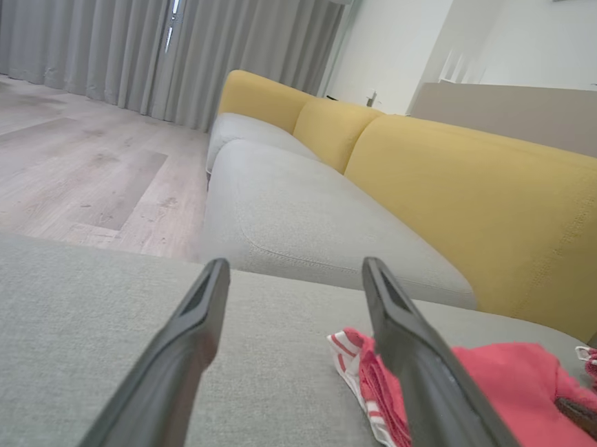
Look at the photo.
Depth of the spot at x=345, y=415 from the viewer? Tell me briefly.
The estimated depth of the spot at x=345, y=415 from the camera is 22.3cm.
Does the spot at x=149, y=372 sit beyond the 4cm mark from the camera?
yes
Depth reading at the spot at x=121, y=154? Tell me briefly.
In camera coordinates, the spot at x=121, y=154 has a depth of 189.1cm.
